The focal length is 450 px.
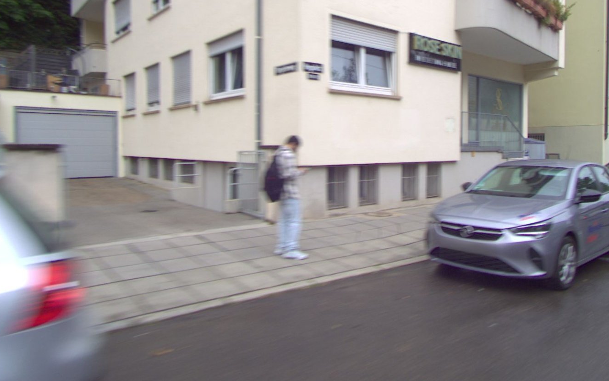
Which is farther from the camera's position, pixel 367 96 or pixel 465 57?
pixel 465 57

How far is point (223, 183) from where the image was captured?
11565mm

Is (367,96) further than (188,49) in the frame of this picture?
No

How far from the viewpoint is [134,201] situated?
12.2m

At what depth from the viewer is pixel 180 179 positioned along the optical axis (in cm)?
1367

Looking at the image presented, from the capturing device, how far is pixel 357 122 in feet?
30.7

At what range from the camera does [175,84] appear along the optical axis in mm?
13480

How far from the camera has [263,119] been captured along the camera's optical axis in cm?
955

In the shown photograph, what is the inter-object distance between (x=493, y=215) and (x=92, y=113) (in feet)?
51.9

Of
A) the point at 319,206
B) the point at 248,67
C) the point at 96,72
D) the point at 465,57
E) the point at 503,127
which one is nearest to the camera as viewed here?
the point at 319,206

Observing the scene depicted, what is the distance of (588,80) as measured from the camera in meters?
18.0

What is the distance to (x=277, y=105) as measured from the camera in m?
9.15

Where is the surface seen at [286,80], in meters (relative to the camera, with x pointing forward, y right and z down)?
(8.82, -0.35, -2.07)

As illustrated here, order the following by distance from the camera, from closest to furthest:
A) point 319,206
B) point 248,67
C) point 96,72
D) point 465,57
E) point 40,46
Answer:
point 319,206, point 248,67, point 465,57, point 96,72, point 40,46

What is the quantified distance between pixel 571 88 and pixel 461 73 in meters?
10.2

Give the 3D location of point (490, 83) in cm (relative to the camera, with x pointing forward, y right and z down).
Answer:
(1467, 622, -342)

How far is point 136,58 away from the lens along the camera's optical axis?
15.9 m

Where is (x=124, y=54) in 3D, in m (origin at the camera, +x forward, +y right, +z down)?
(16.99, -6.65, -4.86)

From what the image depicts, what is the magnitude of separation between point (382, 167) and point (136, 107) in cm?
994

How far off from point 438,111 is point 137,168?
11098 mm

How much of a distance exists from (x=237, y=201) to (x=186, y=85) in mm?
4836

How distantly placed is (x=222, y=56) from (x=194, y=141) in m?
2.33
